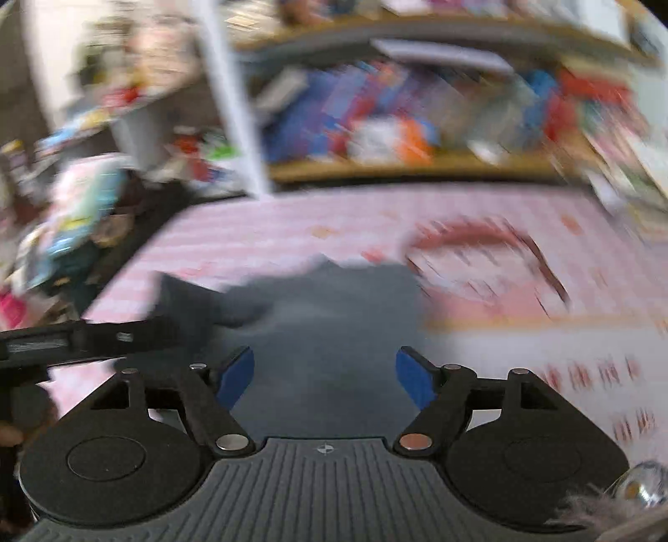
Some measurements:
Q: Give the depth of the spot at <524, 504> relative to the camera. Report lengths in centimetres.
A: 3.4 cm
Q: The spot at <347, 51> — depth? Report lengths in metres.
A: 0.513 m
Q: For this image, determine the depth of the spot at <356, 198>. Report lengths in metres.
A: 0.545 m
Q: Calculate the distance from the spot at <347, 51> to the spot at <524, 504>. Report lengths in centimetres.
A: 69.4 cm
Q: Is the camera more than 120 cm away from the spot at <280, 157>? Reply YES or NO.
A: NO
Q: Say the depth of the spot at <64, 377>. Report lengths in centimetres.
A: 32.0 cm
